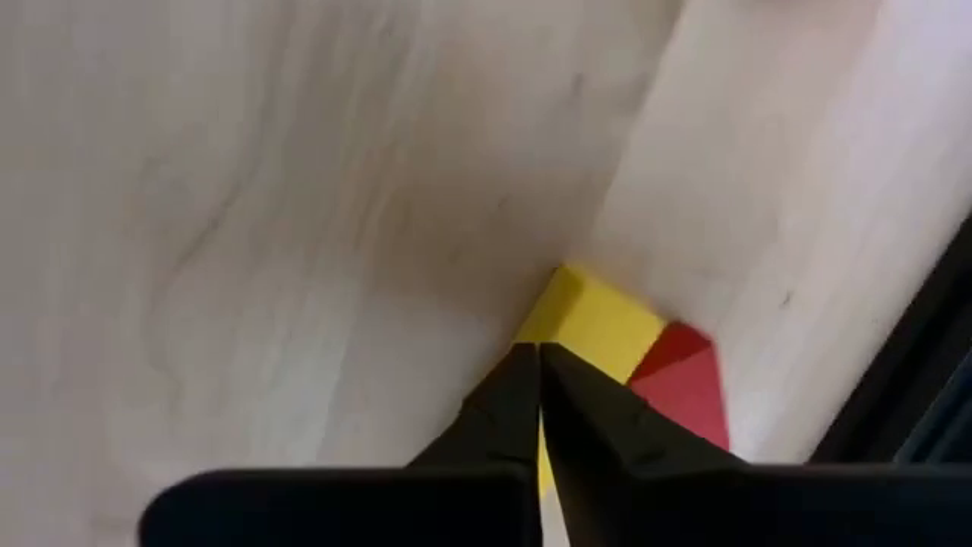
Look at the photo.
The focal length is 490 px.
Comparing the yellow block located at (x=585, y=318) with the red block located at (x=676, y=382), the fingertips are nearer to the yellow block.
